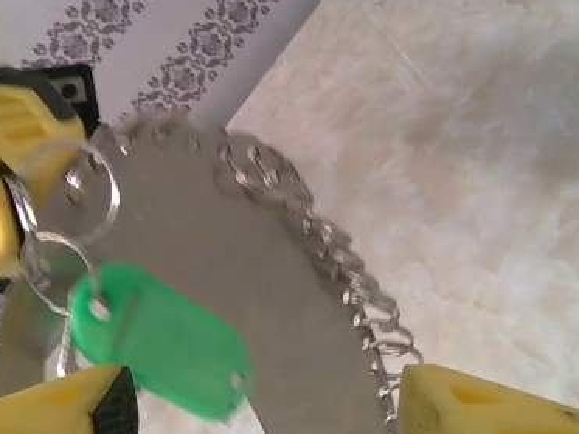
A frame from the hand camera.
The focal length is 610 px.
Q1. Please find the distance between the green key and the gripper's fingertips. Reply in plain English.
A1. 0.048 meters away.

